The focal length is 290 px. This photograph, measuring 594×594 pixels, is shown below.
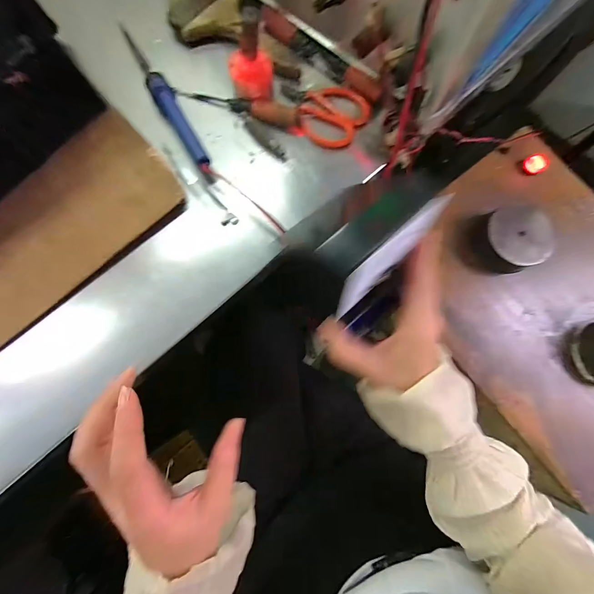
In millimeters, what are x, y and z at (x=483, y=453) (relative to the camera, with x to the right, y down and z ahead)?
(180, 151, 277)

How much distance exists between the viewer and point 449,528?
297 millimetres

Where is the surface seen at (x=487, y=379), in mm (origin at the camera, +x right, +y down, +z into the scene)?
(261, 113, 392)

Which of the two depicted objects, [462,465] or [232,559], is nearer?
[232,559]

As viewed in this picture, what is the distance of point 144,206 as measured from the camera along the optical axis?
0.30 metres

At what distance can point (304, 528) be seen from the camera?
1.298 feet

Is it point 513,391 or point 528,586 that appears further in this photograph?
point 513,391

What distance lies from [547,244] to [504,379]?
19.9cm

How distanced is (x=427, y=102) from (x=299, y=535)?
1.778 ft

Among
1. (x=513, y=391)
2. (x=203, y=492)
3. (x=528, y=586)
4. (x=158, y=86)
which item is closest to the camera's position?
(x=203, y=492)

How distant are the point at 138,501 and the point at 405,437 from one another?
0.23m

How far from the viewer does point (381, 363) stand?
25.3 cm

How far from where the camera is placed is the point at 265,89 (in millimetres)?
317

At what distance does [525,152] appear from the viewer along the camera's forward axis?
45.5 centimetres

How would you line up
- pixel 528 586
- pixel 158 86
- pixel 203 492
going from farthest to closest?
pixel 158 86 > pixel 528 586 > pixel 203 492

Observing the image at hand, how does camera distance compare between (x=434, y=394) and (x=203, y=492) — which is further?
(x=434, y=394)

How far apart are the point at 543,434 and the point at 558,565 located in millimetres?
219

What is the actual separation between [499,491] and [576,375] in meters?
0.27

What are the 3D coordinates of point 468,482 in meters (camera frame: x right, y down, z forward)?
(0.163, 0.176, 0.272)

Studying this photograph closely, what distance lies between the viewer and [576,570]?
213mm

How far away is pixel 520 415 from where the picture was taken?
0.39m

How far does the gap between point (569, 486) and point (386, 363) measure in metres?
0.36

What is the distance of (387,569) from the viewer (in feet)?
1.02
